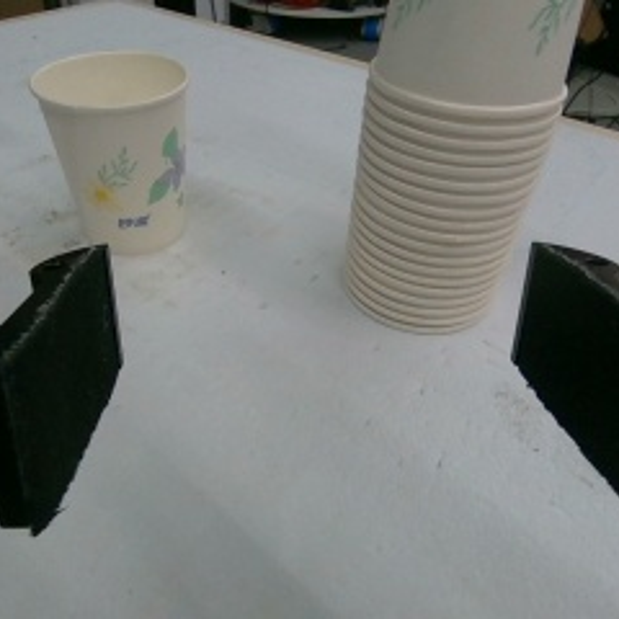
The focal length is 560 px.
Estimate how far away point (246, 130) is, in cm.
40.5
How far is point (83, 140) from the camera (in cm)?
23.7
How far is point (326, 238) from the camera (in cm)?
30.0
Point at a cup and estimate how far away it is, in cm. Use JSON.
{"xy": [114, 86], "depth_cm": 28.1}
